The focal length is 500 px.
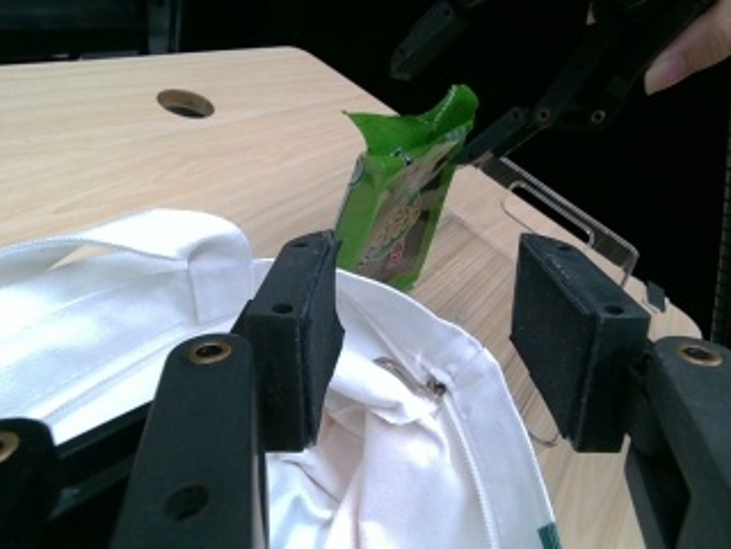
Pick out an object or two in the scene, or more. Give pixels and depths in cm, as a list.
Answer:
- packet (400, 195): 25.6 cm

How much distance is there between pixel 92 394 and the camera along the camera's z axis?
17.8 cm

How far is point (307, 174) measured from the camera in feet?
1.466

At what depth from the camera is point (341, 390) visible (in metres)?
0.216

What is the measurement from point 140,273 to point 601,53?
197 millimetres

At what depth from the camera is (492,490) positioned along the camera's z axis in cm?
19.2

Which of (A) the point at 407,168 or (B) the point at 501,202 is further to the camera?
(B) the point at 501,202

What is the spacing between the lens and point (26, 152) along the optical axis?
342mm

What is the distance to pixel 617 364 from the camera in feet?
0.253

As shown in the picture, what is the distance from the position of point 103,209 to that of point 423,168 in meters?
0.212

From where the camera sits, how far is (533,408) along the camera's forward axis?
13.34 inches

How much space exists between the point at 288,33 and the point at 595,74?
4.251 feet

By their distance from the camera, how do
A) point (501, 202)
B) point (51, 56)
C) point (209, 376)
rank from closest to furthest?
point (209, 376) → point (501, 202) → point (51, 56)

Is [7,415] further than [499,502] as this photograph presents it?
No

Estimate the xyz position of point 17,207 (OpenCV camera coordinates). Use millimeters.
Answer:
(-208, -40, 306)

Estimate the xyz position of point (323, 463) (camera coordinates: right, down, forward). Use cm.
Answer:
(-2.0, 9.1, 23.9)

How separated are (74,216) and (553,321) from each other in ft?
1.040

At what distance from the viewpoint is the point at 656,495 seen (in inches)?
2.59
